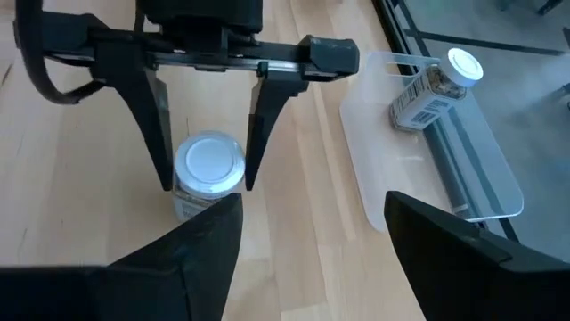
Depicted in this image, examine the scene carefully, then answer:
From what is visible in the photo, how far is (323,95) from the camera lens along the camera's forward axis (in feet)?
1.245

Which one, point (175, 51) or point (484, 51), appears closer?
point (175, 51)

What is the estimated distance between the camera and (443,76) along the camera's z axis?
12.41 inches

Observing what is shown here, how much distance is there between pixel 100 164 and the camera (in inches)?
10.41

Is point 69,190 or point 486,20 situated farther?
point 486,20

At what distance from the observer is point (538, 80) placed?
2249mm

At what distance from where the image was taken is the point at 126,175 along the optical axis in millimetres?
268

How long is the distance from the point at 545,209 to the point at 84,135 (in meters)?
2.201

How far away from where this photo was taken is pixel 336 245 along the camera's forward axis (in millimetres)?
298

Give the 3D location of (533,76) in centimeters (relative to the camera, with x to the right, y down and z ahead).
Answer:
(196.8, -67.8, 226.4)

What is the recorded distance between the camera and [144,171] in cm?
27.3

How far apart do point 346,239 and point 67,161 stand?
27.5 centimetres

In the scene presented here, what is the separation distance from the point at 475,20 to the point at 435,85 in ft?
8.895

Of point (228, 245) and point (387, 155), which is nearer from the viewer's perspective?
point (228, 245)

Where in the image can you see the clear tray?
(445, 160)

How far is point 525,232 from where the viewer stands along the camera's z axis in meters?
1.531

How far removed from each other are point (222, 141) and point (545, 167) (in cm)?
235.0

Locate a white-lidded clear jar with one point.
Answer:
(207, 175)

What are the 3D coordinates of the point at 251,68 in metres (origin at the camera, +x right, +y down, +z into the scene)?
(-0.020, -0.058, 0.180)
